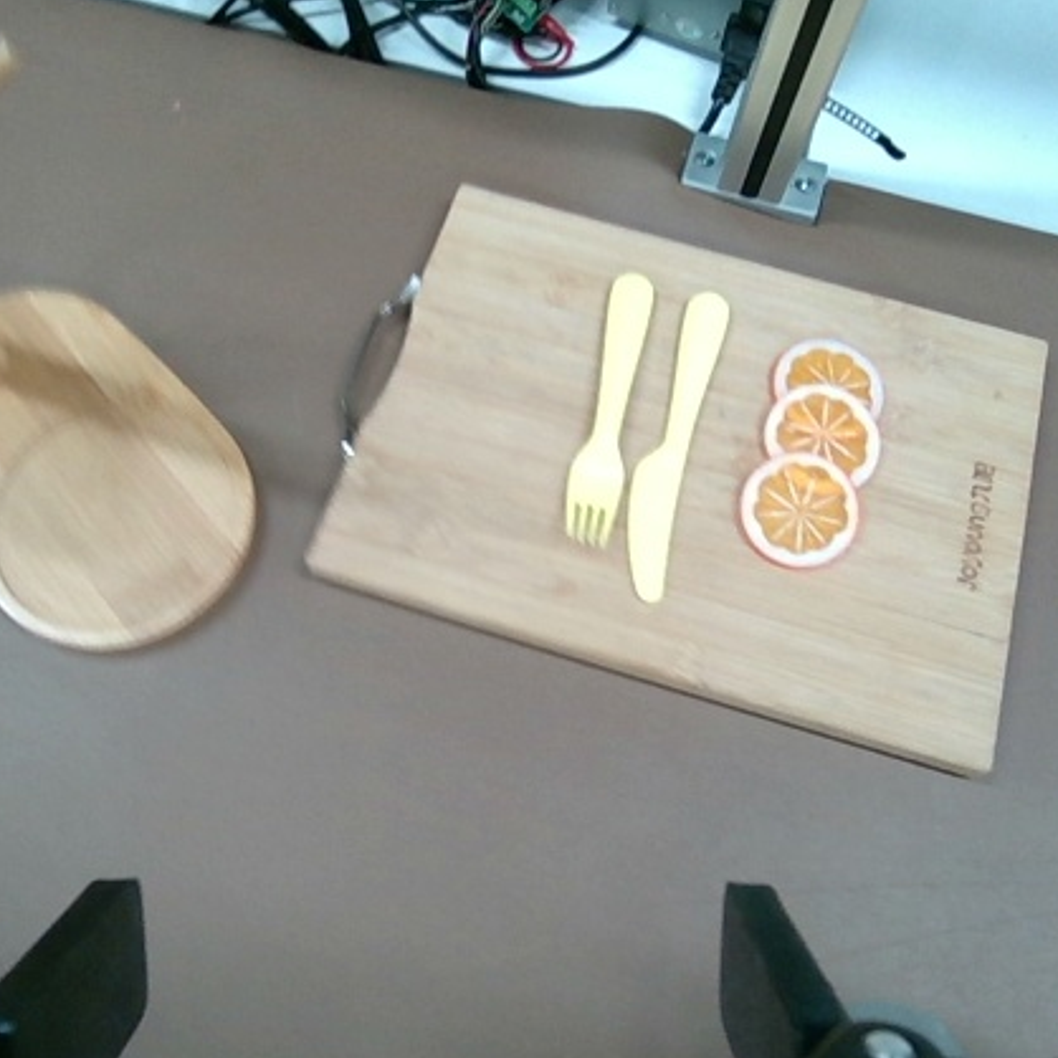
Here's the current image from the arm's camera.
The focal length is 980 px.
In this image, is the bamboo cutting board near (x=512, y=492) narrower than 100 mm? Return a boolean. False
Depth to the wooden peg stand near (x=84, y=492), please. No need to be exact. About 484 mm.
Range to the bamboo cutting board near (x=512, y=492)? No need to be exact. About 479 mm.
